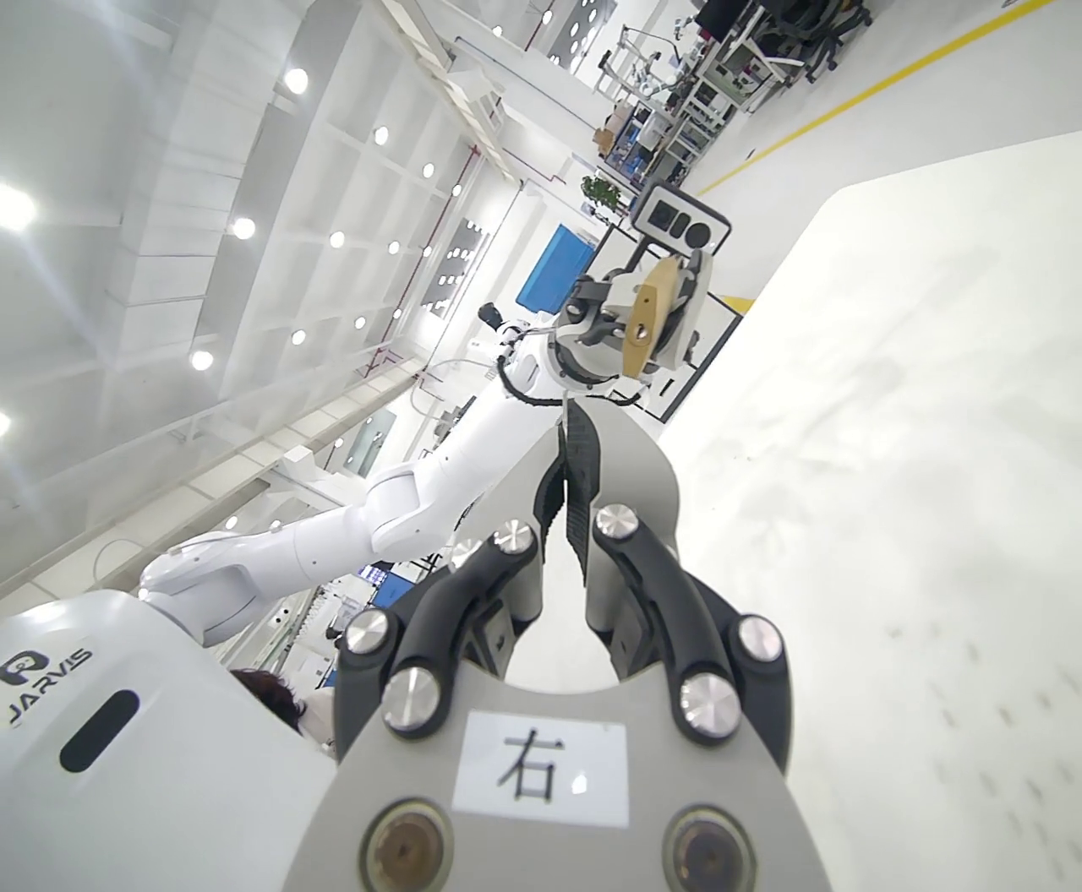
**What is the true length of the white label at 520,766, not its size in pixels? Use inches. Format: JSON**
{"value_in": 0.9}

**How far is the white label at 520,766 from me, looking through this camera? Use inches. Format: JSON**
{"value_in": 2.1}

